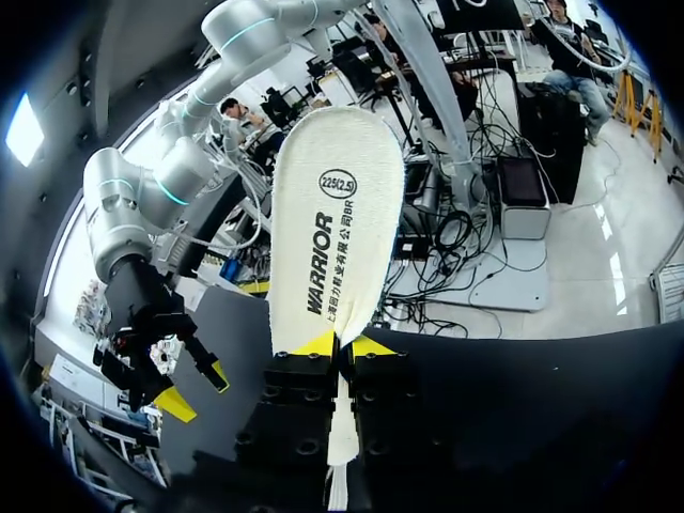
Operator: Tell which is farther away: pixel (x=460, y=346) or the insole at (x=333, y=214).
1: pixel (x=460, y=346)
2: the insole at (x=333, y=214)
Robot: 1
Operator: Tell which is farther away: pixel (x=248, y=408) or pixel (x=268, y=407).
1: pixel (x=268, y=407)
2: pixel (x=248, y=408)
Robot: 2
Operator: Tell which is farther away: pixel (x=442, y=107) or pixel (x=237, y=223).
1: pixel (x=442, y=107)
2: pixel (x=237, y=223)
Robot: 2
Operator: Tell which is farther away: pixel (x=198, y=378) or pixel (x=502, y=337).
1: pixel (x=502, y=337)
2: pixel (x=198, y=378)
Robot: 1
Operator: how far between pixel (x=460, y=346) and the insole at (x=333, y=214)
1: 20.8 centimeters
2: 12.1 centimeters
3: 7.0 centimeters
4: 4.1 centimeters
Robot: 1
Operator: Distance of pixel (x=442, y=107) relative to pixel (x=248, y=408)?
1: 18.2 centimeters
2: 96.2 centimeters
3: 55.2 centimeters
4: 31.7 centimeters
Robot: 2
